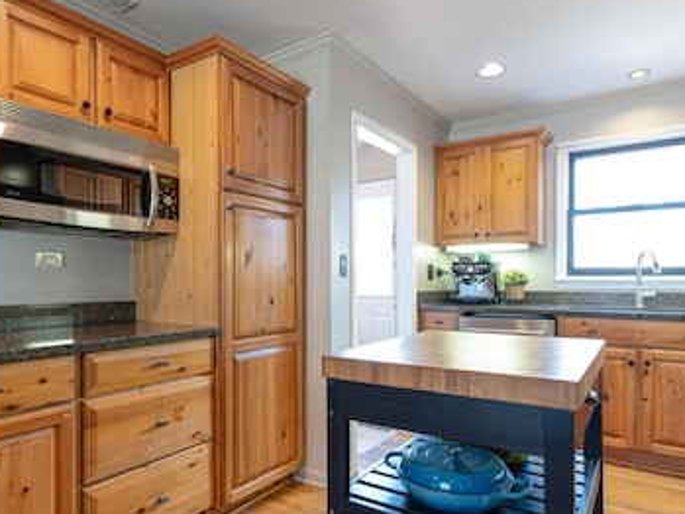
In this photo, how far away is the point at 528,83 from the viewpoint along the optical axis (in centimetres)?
362

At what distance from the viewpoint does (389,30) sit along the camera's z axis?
2.82 meters

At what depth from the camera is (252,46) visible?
2907 millimetres

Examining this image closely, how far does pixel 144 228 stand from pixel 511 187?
9.33 feet

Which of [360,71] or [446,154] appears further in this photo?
[446,154]

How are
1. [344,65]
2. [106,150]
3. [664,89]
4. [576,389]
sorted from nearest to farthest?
[576,389] < [106,150] < [344,65] < [664,89]

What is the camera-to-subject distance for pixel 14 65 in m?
1.92

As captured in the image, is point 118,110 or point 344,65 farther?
point 344,65

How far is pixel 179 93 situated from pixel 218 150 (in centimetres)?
42

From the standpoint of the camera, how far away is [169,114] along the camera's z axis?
2519mm

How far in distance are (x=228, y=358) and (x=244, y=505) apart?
0.82 meters

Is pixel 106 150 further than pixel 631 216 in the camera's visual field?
No

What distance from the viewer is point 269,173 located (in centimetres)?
261

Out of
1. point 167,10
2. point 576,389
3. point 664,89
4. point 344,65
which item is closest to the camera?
point 576,389

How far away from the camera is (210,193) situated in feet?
7.68

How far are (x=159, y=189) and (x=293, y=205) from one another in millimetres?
733

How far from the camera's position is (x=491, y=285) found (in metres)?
4.02

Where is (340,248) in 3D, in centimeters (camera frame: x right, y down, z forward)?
(-2, -4, 283)

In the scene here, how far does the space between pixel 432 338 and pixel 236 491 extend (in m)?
1.31

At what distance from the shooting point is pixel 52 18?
6.73ft

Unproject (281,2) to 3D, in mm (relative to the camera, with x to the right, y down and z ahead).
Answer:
(-310, -1229, 2496)

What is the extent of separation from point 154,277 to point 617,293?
3.28 meters

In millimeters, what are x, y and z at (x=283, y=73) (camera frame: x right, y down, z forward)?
(-332, -981, 2733)
